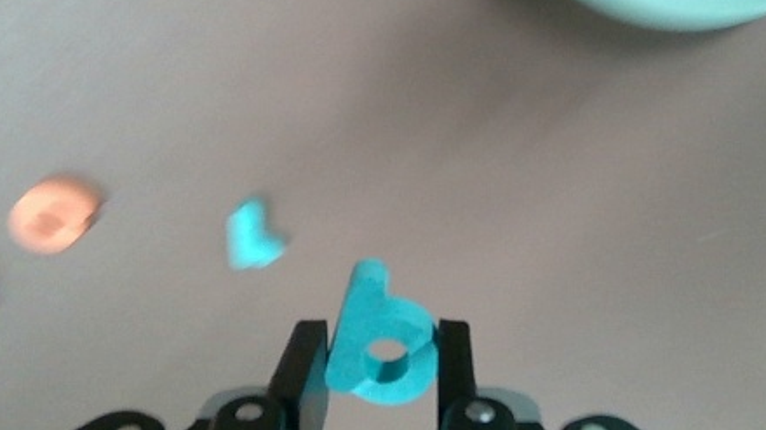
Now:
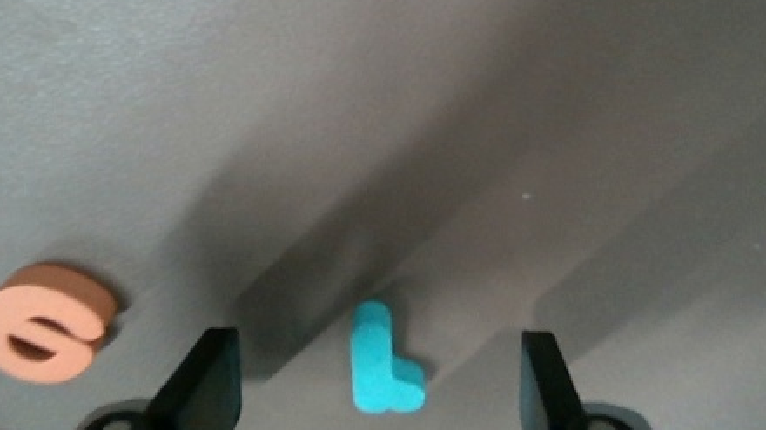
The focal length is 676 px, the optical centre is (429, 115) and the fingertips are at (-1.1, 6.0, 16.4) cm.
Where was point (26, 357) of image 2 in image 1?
[38, 236]
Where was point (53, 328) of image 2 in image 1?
[56, 217]
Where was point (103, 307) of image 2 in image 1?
[91, 203]
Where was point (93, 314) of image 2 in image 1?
[84, 207]
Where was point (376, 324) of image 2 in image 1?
[255, 209]
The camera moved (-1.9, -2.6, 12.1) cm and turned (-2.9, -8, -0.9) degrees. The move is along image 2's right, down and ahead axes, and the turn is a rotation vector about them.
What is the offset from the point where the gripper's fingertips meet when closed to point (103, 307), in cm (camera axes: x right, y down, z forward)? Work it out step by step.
Same point in image 1: (91, 203)
Lens distortion: small
Corrected for the turn = (91, 203) rotated by (2.9, 8, 0.9) degrees = (202, 160)
Shift in y = 160 - 307 = -147 px
Pixels from centre = 160 - 115 = 45 px
Depth = (focal length · move down - pixels from centre · move ahead) / shift = (676 · (-2.6) - 45 · 12.1) / (-147) = (-1757.6 - 544.5) / (-147) = -2302.1 / (-147) = 15.7 cm
Right of the camera = (x - centre x) · depth / focal length = (103 - 429) · 15.7 / 676 = -7.6 cm
Down from the camera = (y - centre y) · depth / focal length = (307 - 115) · 15.7 / 676 = 4.5 cm
Offset = (right, down, depth) - fingertips = (-7.6, 4.5, 15.7) - (-1.1, 6.0, 16.4) = (-6.5, -1.5, -0.7) cm
Between the fingers? no
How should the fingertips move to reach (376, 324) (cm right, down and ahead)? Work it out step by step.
Same point in image 1: (255, 209)
Lens distortion: small
Corrected for the turn = (255, 209) rotated by (2.9, 8, 0.9) degrees = (352, 170)
Shift in y = 170 - 324 = -154 px
Pixels from centre = 170 - 115 = 55 px
Depth = (focal length · move down - pixels from centre · move ahead) / shift = (676 · (-2.6) - 55 · 12.1) / (-154) = (-1757.6 - 665.5) / (-154) = -2423.1 / (-154) = 15.7 cm
Right of the camera = (x - centre x) · depth / focal length = (376 - 429) · 15.7 / 676 = -1.2 cm
Down from the camera = (y - centre y) · depth / focal length = (324 - 115) · 15.7 / 676 = 4.9 cm
Offset = (right, down, depth) - fingertips = (-1.2, 4.9, 15.7) - (-1.1, 6.0, 16.4) = (-0.1, -1.1, -0.7) cm
Between the fingers? maybe
